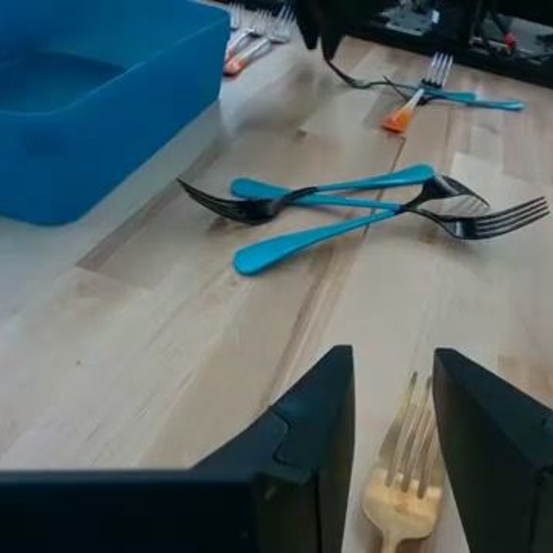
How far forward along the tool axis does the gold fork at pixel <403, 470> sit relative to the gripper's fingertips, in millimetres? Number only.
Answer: 62
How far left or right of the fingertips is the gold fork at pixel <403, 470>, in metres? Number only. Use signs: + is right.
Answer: 0.011
